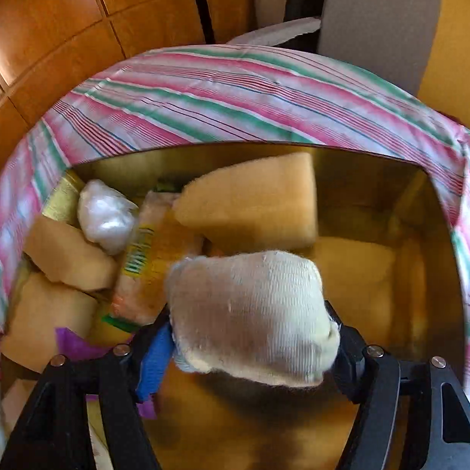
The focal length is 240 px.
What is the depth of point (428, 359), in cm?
8.7
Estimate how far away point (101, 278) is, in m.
0.136
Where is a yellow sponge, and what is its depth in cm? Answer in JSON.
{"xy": [256, 205], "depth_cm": 10.5}
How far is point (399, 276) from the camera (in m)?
0.128
